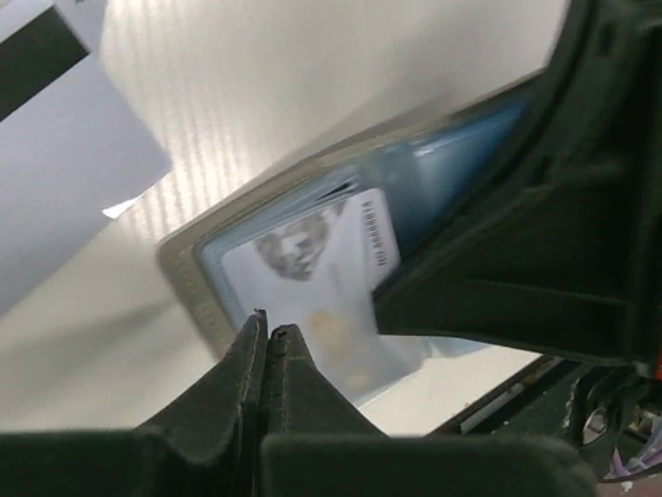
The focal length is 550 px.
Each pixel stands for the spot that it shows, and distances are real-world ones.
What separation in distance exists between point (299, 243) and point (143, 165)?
52 mm

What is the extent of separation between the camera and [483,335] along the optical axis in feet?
0.587

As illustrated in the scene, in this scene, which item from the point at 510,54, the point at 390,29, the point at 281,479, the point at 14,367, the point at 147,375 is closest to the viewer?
the point at 281,479

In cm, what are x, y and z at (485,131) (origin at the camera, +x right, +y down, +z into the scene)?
(4.8, -3.7, 17.5)

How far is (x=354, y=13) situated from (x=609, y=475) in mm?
413

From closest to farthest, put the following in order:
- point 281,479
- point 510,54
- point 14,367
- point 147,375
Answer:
point 281,479, point 14,367, point 147,375, point 510,54

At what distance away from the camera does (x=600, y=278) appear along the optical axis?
0.158 metres

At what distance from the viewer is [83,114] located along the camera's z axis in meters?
0.136

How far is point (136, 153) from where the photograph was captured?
14.7 centimetres

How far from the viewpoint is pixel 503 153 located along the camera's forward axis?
0.538 feet

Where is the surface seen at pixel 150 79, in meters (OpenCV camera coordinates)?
(-0.049, -0.045, 0.145)

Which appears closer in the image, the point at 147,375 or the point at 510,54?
the point at 147,375

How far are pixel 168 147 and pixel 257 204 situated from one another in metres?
0.030

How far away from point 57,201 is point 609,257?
15.1 cm

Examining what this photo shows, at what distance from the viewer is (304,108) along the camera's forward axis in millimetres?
177

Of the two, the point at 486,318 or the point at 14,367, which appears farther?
the point at 486,318

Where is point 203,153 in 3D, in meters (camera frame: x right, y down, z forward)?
(-0.038, -0.028, 0.159)

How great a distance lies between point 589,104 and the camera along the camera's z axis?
0.406 ft

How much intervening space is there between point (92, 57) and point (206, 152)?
4.0 centimetres

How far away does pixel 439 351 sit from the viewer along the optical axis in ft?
0.785

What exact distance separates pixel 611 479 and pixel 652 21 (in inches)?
15.90

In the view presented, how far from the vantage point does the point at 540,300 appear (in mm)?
171

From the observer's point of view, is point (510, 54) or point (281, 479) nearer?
point (281, 479)
